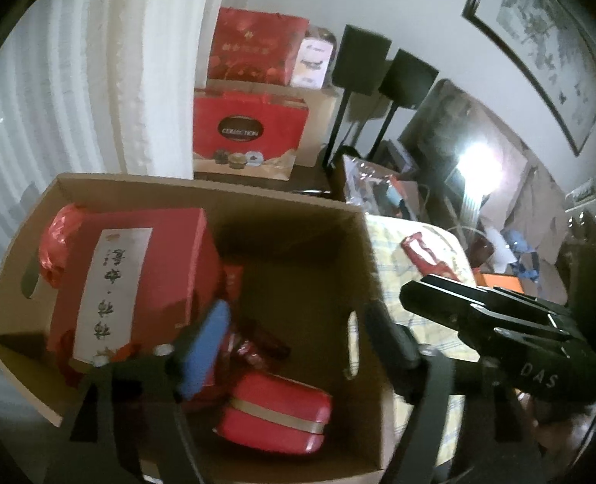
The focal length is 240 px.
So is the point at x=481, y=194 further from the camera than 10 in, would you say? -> Yes.
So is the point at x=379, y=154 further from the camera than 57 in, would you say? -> No.
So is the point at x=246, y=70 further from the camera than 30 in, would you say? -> No.
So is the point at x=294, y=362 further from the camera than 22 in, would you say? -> No.
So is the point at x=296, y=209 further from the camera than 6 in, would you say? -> Yes.
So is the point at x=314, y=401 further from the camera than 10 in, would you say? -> No.
